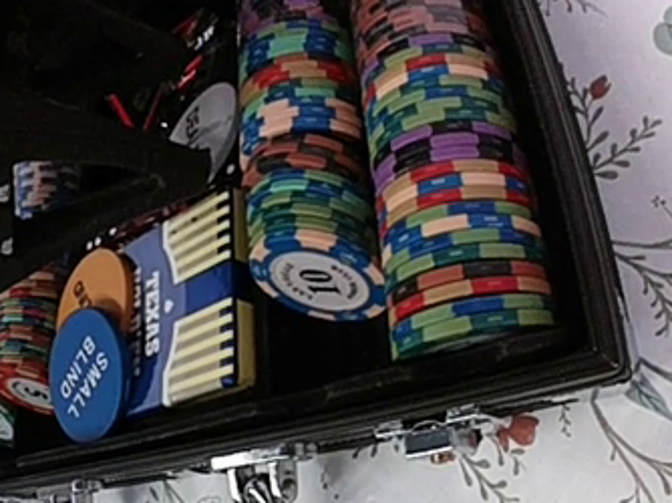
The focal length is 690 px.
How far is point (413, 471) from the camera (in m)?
0.184
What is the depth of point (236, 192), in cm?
21.1
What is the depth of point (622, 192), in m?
0.160
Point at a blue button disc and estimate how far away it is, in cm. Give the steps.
Location: (87, 357)
Endpoints: (89, 308), (89, 441)
Size in pixels = 441 − 308 = 133 px
True size ≈ 4.6 cm
Distance = focal length × true size / size in pixels = 690 × 4.6 / 133 = 23.9 cm
